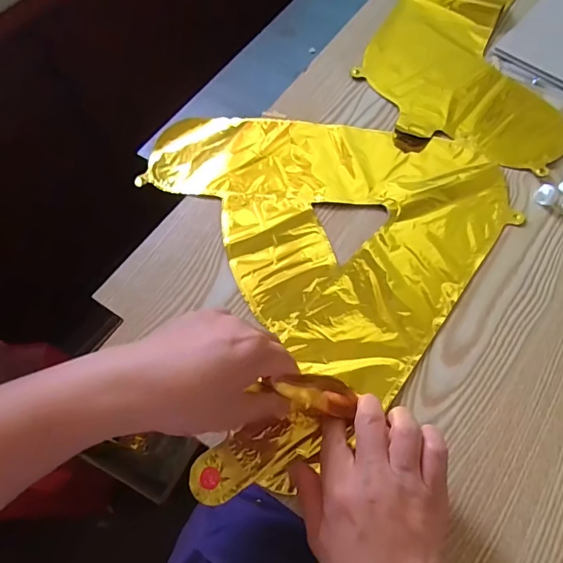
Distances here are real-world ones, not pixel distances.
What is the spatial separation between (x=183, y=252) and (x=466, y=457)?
30.2 cm

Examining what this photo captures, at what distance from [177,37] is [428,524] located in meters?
1.02

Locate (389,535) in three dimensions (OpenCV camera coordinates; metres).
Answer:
(0.064, 0.149, 0.258)

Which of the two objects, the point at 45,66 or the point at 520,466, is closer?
the point at 520,466

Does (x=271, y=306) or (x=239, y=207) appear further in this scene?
(x=239, y=207)

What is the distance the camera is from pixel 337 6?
0.62 metres

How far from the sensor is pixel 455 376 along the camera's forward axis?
0.36 metres

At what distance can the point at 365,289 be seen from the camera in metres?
0.40

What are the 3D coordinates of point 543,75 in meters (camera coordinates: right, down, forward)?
(0.309, -0.243, 0.514)

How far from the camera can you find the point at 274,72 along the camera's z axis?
0.57 meters

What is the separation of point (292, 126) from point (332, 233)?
14.8 centimetres

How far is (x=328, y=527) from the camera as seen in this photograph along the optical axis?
10.79 inches

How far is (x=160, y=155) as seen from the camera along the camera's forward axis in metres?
0.52

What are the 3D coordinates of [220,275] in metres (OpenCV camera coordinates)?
(-0.056, -0.006, 0.421)

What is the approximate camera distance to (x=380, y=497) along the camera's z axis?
0.27 metres

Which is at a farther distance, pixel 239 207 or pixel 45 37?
pixel 45 37

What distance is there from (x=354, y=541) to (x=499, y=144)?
0.41 m

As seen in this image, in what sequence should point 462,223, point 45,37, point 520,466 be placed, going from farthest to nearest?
point 45,37
point 462,223
point 520,466

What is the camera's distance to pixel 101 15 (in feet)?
2.80

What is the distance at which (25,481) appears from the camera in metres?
0.26

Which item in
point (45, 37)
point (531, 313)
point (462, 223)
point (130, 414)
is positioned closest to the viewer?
point (130, 414)

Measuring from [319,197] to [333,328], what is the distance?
13.9 centimetres

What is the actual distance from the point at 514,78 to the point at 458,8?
0.441 ft
